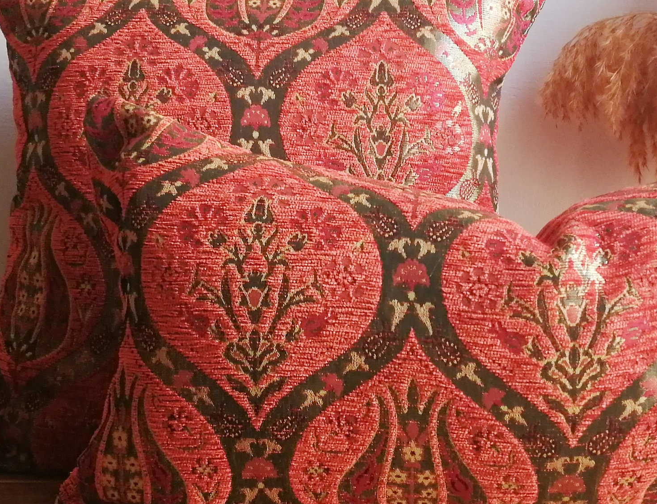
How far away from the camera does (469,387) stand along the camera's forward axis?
0.68 metres

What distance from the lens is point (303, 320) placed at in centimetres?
69

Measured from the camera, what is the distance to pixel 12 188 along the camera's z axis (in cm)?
120

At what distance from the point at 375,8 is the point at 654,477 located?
0.50 metres

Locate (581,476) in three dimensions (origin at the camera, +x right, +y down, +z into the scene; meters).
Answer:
(0.18, 0.16, 0.68)

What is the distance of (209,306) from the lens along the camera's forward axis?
27.4 inches

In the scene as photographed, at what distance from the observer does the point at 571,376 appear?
671 millimetres

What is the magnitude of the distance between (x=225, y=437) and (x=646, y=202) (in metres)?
0.36

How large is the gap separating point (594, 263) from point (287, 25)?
1.27ft

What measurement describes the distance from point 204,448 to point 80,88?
0.37m

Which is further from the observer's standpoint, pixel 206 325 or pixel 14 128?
pixel 14 128

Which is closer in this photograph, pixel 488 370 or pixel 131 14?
pixel 488 370

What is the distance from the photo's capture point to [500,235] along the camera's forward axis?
702 millimetres

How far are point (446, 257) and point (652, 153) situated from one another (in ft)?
1.68

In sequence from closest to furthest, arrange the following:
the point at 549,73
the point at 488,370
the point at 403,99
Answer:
the point at 488,370, the point at 403,99, the point at 549,73

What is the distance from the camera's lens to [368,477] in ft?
2.28

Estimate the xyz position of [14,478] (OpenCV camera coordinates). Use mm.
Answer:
(-303, 220, 965)

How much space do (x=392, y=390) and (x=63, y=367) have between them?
14.3 inches

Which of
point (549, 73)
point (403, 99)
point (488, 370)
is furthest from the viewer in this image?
point (549, 73)

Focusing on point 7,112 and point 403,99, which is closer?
point 403,99

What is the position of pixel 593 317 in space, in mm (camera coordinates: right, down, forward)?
(191, 47, 676)

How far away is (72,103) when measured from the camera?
35.3 inches

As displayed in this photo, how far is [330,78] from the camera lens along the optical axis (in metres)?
0.89
